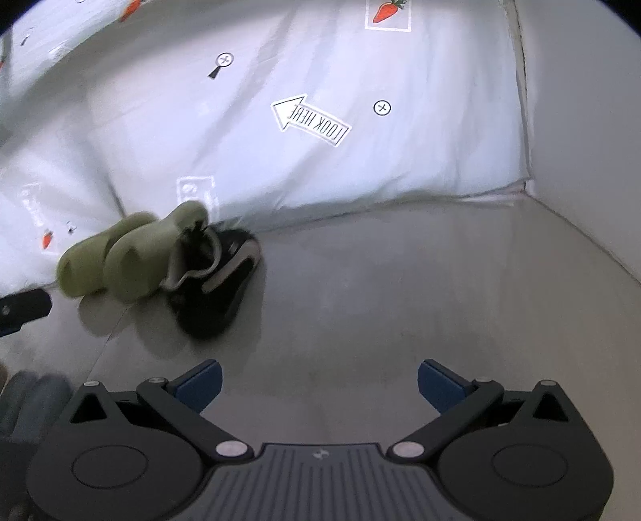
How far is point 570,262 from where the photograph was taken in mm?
316

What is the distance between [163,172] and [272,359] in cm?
43.3

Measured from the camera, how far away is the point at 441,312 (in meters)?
0.299

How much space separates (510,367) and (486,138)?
17.84 inches

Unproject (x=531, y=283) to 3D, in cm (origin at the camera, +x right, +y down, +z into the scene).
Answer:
(26.1, -0.7, 30.5)

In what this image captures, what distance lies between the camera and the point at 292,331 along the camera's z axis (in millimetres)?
316

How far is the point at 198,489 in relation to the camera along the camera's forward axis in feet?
0.140

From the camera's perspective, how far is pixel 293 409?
0.239m

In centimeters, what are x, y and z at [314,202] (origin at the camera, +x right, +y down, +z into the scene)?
(-1.2, -15.9, 54.4)

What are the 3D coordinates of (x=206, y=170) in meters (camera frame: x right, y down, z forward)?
(-0.211, -0.217, 0.495)

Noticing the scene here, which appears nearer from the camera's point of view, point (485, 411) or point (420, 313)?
point (485, 411)

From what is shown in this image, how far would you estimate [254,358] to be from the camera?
0.292 metres

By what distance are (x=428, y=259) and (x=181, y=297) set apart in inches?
12.13

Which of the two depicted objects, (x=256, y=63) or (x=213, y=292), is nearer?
(x=213, y=292)

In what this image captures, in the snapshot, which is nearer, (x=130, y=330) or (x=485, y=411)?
(x=485, y=411)

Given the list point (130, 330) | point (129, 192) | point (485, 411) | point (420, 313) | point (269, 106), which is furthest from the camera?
point (129, 192)

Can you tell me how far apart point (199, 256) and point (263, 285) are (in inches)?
3.76

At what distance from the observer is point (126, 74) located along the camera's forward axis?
0.351m

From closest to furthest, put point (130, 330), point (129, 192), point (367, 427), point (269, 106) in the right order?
1. point (367, 427)
2. point (130, 330)
3. point (269, 106)
4. point (129, 192)

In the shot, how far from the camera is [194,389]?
0.327 ft

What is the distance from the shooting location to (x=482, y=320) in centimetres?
27.7

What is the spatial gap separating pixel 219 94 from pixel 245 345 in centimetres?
41.5

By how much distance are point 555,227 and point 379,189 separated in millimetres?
337
